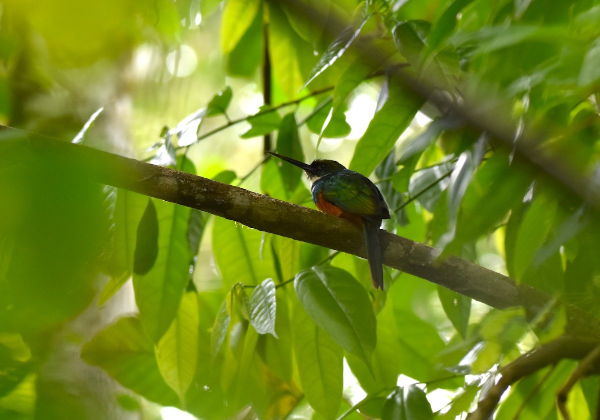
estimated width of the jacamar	58 mm
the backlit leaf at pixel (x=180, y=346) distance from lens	836 mm
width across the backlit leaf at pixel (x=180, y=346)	39 mm
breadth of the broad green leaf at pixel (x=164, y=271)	53 mm
